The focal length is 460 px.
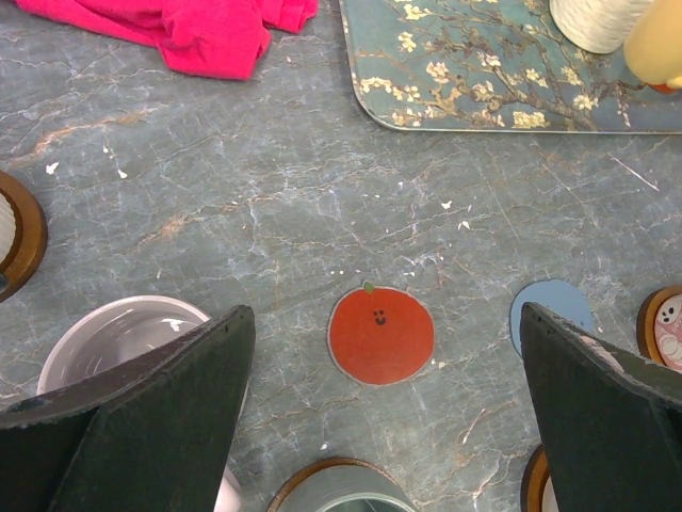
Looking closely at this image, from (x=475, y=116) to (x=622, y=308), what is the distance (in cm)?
23.4

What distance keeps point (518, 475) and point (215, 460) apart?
1.025 ft

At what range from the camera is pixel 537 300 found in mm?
398

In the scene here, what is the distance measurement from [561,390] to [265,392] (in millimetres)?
266

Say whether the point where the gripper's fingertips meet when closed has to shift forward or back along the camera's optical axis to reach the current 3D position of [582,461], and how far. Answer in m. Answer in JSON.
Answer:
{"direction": "back", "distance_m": 0.053}

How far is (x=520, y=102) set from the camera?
0.459 metres

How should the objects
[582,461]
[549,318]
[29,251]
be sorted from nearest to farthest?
[582,461]
[549,318]
[29,251]

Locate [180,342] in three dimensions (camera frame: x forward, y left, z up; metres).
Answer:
(0.114, 0.038, -0.021)

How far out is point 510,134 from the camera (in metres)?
0.451

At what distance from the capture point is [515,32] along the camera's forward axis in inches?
19.10

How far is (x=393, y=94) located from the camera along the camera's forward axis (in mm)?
435

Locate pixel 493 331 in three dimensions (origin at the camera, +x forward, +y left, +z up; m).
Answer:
(0.384, -0.132, -0.065)

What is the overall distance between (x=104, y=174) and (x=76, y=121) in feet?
0.167

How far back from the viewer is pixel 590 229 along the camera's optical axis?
43.3 cm

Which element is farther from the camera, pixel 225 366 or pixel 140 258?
pixel 140 258

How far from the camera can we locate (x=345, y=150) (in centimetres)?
41.3

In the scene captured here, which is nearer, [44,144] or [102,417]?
[102,417]

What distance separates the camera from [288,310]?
0.361 meters

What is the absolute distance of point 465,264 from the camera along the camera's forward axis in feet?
1.308

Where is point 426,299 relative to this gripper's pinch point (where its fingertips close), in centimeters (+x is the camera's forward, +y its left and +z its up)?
(23.4, -5.8, -1.7)

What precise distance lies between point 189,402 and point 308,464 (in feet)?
0.834

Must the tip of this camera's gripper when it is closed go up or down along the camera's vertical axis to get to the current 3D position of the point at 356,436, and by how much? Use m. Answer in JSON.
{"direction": "down", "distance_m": 0.115}

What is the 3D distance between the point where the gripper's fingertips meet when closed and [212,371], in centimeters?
5.6

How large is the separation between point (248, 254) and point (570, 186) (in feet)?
1.054

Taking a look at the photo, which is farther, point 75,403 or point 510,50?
point 510,50

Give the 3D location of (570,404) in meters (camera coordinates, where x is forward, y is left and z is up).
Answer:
(0.101, -0.053, -0.035)

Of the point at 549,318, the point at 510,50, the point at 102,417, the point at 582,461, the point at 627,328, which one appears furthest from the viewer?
the point at 510,50
